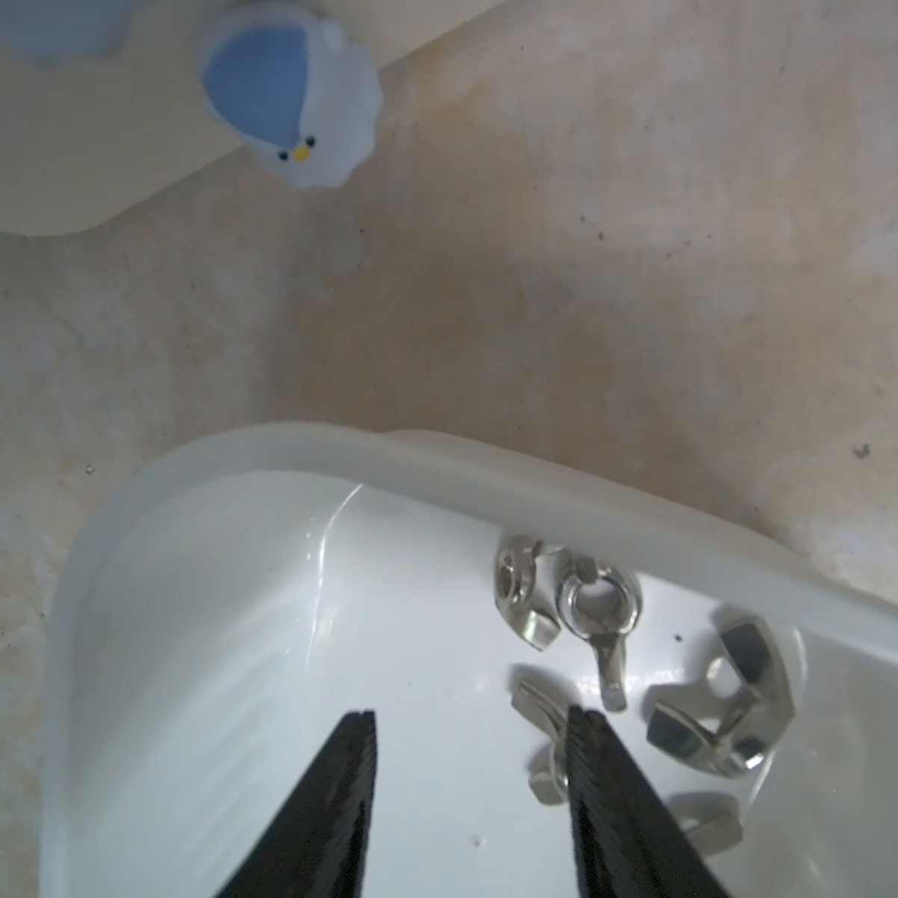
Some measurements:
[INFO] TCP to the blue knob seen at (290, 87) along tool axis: 0.038 m.
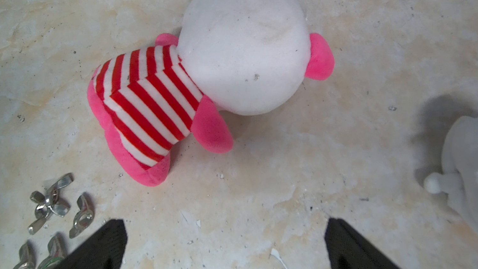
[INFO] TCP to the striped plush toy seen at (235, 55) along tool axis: 0.086 m.
